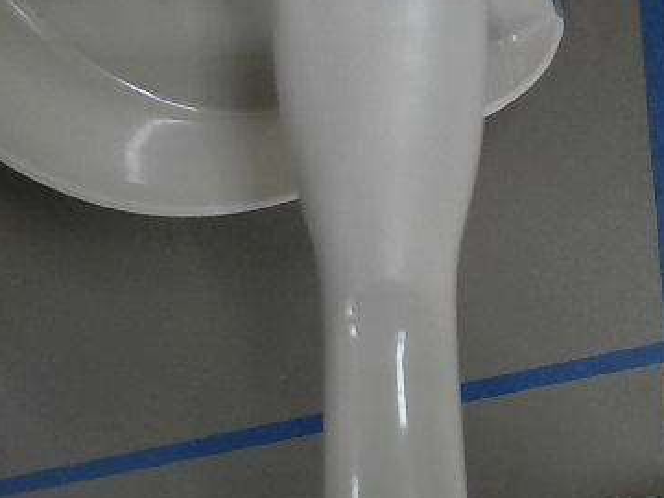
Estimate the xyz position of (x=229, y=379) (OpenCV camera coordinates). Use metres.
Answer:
(-0.041, 0.052, 0.342)

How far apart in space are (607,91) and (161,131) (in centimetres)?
14.9

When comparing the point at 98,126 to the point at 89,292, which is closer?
the point at 98,126

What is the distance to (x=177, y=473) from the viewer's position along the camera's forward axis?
1.202ft

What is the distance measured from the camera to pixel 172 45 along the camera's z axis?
0.28 meters

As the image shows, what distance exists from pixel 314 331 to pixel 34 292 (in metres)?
0.11

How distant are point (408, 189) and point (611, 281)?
209 millimetres

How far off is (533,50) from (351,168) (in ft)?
0.51

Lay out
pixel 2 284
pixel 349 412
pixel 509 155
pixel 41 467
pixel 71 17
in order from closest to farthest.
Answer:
pixel 349 412 < pixel 71 17 < pixel 509 155 < pixel 2 284 < pixel 41 467

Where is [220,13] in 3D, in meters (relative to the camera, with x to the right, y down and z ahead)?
(-0.036, -0.075, 0.270)

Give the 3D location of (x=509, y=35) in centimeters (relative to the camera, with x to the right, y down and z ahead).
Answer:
(5.6, -6.8, 27.0)

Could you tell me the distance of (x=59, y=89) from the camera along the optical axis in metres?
0.27

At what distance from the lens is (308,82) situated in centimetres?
14.0

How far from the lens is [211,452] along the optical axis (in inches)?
14.22

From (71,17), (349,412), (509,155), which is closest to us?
(349,412)

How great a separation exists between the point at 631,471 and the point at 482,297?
113mm

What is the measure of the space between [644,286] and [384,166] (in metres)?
0.22

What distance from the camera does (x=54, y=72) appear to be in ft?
0.89

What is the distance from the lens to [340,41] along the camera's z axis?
0.449 feet

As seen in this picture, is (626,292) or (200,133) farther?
(626,292)

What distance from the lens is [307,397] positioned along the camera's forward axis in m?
0.35

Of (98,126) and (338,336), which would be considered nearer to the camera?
(338,336)

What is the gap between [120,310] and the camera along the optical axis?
0.33 meters
